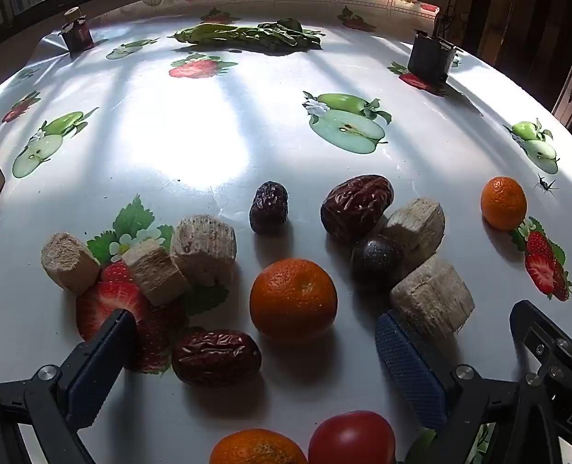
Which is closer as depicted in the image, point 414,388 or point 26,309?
point 414,388

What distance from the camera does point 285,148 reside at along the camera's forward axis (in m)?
0.18

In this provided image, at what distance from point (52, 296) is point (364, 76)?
332 mm

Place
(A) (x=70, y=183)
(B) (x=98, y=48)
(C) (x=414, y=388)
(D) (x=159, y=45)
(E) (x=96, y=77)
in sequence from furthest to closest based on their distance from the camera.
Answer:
1. (B) (x=98, y=48)
2. (D) (x=159, y=45)
3. (E) (x=96, y=77)
4. (A) (x=70, y=183)
5. (C) (x=414, y=388)

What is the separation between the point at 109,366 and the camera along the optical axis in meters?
0.08

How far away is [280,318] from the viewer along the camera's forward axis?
0.09 metres

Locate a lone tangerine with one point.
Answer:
[503,203]

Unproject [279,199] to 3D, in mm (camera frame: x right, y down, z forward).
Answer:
(-3, -15, 129)

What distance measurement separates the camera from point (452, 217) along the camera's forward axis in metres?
0.16

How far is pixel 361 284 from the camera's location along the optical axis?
0.12 m

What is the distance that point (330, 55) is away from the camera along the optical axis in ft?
0.99

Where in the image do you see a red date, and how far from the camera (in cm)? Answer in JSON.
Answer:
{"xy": [215, 358], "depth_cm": 8.5}

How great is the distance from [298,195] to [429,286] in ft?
0.28

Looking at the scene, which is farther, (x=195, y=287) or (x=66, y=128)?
(x=66, y=128)

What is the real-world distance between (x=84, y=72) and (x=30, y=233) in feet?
0.95

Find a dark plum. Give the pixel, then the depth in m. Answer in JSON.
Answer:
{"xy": [376, 260], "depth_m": 0.113}

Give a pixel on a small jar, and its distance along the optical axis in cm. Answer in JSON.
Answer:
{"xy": [77, 31], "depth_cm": 32.8}

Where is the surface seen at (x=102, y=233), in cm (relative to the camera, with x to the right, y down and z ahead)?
(-9.8, 0.1, 12.8)

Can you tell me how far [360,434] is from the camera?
7.3 cm

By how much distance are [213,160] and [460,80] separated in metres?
0.40

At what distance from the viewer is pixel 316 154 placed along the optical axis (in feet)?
0.58

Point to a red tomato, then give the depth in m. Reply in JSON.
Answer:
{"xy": [351, 453], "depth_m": 0.067}
